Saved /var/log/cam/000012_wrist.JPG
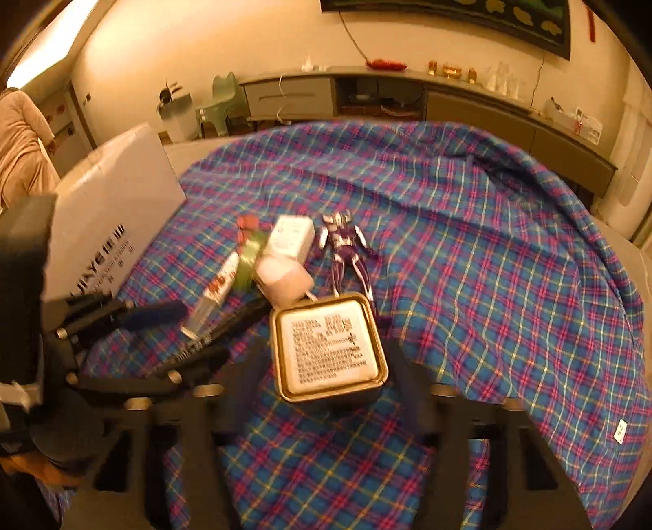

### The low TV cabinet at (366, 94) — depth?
About 1207 mm

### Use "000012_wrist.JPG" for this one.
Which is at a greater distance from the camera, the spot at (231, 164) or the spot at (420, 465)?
The spot at (231, 164)

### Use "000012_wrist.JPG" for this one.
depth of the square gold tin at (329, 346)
About 103 mm

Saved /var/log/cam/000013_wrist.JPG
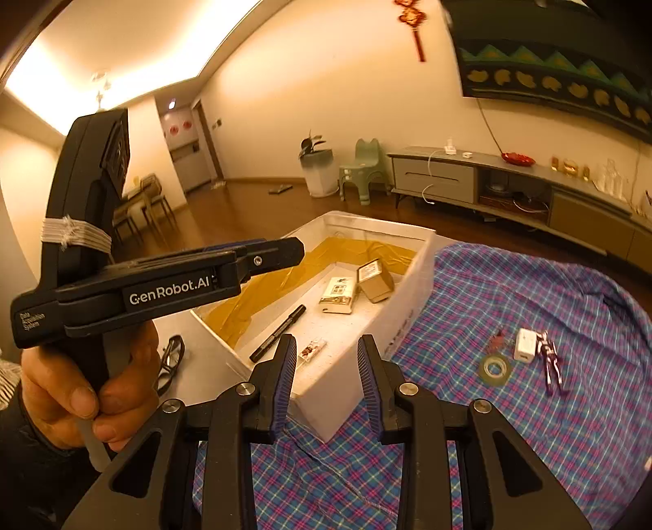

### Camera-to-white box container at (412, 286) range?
About 292 mm

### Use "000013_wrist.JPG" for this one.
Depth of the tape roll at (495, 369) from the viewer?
About 263 mm

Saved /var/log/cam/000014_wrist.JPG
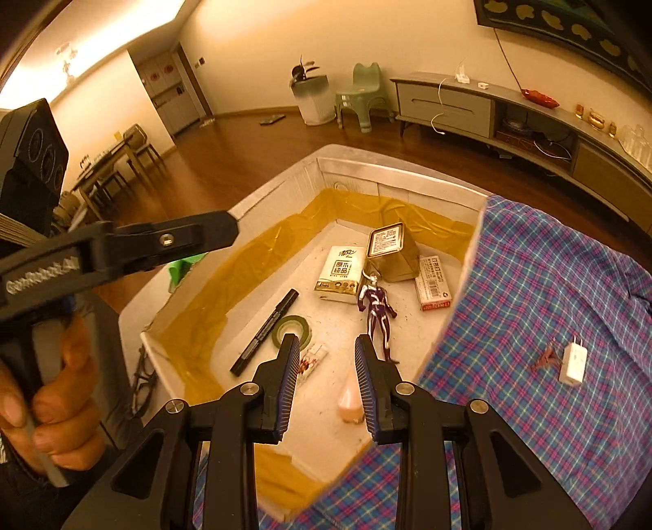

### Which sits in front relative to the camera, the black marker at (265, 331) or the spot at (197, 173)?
The black marker at (265, 331)

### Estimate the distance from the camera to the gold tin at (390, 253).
About 262 mm

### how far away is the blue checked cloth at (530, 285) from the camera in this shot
About 250 mm

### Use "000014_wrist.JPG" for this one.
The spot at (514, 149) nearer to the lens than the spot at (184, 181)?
Yes

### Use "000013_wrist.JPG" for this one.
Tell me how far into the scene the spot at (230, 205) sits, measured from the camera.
About 3037 mm

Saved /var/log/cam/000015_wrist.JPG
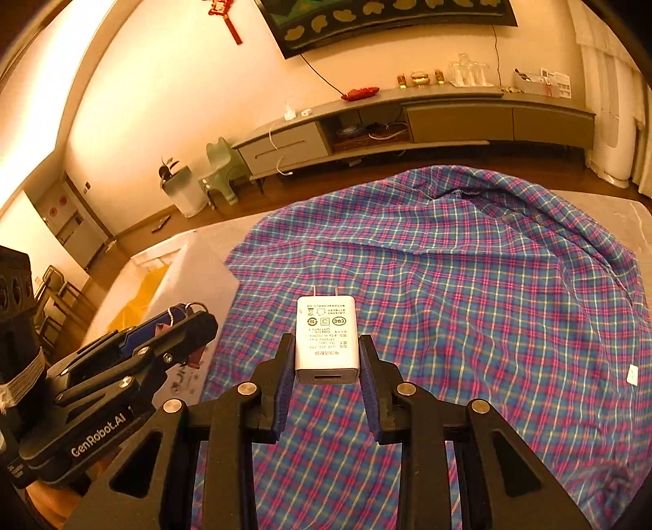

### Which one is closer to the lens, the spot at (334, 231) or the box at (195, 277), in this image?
The box at (195, 277)

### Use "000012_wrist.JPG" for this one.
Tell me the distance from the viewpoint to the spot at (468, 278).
About 174 mm

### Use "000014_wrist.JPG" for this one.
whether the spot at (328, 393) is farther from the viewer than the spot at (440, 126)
No

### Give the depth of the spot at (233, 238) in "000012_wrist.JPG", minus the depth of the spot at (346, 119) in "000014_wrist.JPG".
-1643 mm

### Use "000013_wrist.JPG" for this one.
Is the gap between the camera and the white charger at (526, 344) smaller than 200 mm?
No

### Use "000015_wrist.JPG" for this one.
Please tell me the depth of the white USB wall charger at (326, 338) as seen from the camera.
About 114 mm

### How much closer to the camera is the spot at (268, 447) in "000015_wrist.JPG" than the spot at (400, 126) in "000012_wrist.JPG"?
68 mm

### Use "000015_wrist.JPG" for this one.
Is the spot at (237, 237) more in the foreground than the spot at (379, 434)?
No

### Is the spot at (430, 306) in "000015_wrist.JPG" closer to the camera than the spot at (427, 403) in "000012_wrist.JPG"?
No

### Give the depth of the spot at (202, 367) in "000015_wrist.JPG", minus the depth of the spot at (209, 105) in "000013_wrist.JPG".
-3329 mm

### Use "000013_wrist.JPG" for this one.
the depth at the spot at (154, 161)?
About 3150 mm

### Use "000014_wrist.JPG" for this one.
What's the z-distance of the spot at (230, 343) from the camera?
About 308 mm

